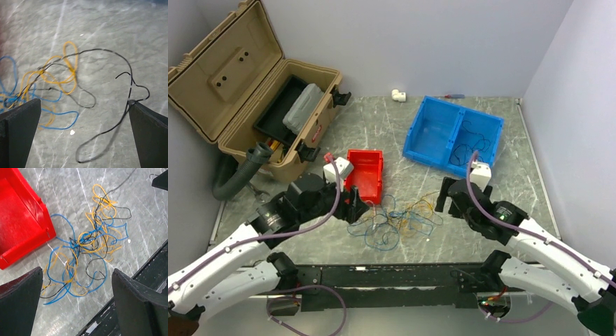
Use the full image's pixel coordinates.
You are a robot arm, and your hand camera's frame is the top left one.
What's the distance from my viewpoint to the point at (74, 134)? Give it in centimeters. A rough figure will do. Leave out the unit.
29
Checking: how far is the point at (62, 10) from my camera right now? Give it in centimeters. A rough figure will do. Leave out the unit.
28
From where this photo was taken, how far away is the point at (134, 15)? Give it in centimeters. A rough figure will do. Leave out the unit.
25
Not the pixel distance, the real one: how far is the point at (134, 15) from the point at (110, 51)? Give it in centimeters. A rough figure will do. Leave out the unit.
7
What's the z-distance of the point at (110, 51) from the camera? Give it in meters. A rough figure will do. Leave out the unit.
0.26
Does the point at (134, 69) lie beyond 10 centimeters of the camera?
yep
